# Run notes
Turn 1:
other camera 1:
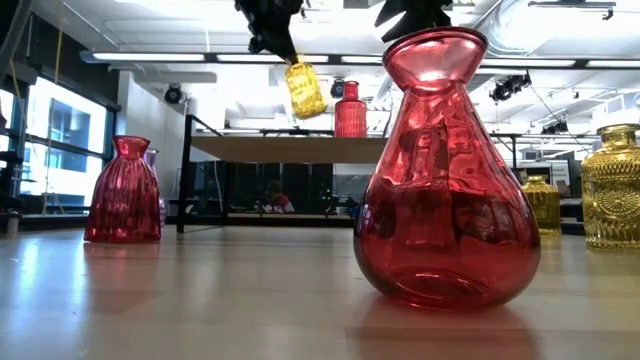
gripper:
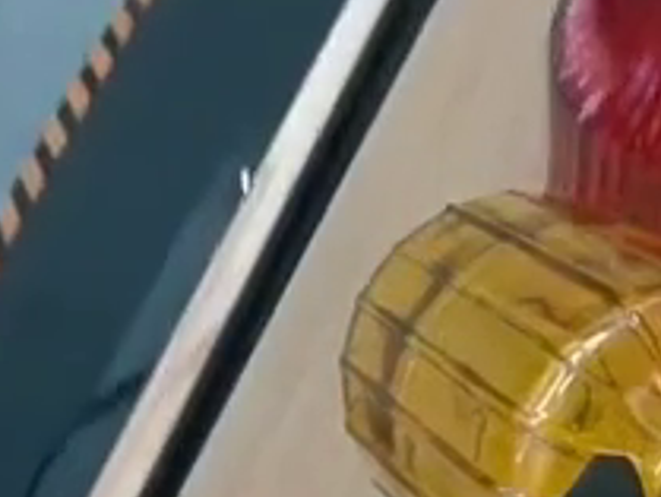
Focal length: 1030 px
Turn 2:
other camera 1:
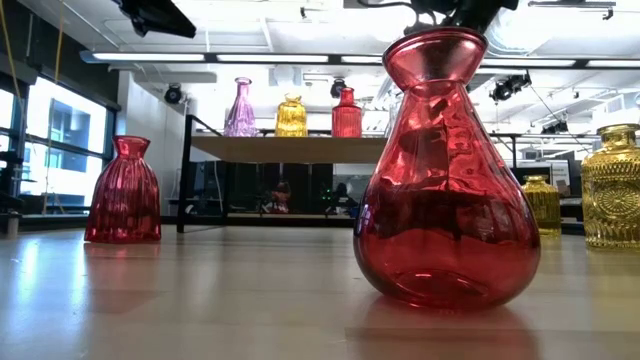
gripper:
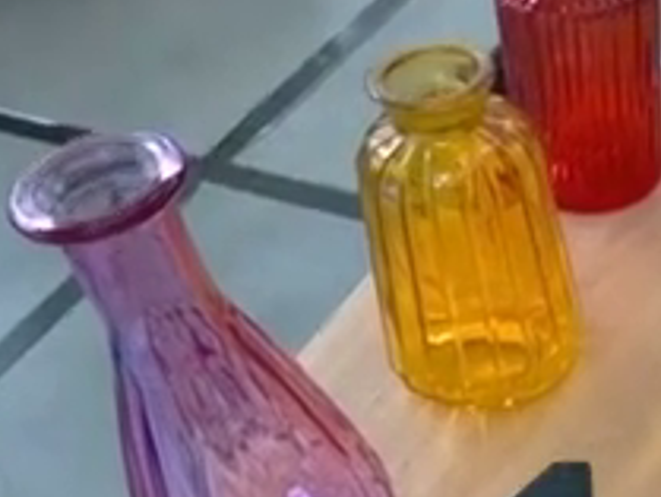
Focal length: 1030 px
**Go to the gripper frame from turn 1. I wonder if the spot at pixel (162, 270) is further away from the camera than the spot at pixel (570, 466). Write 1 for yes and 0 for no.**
1

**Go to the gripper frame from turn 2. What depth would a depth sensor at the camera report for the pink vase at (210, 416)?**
Judging by eye, the pink vase at (210, 416) is 9.5 inches from the camera.

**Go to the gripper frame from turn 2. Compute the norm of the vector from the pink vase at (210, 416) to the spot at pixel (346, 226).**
A straight line from the pink vase at (210, 416) to the spot at pixel (346, 226) would be 74.7 inches long.

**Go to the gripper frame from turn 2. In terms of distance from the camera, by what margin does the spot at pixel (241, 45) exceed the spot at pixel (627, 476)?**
Measured from the camera, the spot at pixel (241, 45) sits behind the spot at pixel (627, 476) by 101.8 inches.

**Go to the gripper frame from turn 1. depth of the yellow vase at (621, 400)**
The yellow vase at (621, 400) has a depth from the camera of 4.4 inches.

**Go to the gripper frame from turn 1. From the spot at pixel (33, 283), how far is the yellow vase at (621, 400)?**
The distance separating the spot at pixel (33, 283) and the yellow vase at (621, 400) is roughly 55.4 inches.

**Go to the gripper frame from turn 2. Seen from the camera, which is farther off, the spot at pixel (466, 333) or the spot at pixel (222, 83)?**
Between the spot at pixel (466, 333) and the spot at pixel (222, 83), the greater distance from the camera belongs to the spot at pixel (222, 83).

